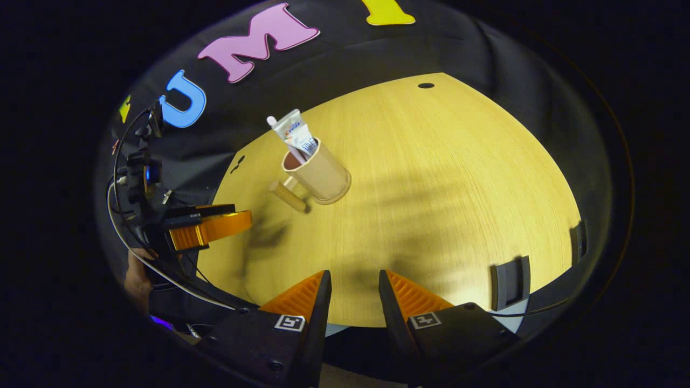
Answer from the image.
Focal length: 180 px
- How far is pixel (224, 249) from where the picture was taken? Give it in inches.
= 16.4
- Pixel (285, 236): less than 5.9 in from camera? Yes or no?
= no
- In the actual world, pixel (461, 268) is how far from pixel (285, 236)? Give it in inches.
= 12.2
- What's the as-the-crow-flies distance from pixel (357, 187) to pixel (341, 279)? Give it in inches.
= 7.0
- Which object, pixel (461, 268) or pixel (341, 279), has more distance to the camera?
= pixel (341, 279)
- What's the additional depth of pixel (357, 187) compared with pixel (317, 302)? Give it in inches.
= 8.5
- What depth would a depth sensor at the camera report for pixel (441, 149)? Give it in inches.
= 10.4
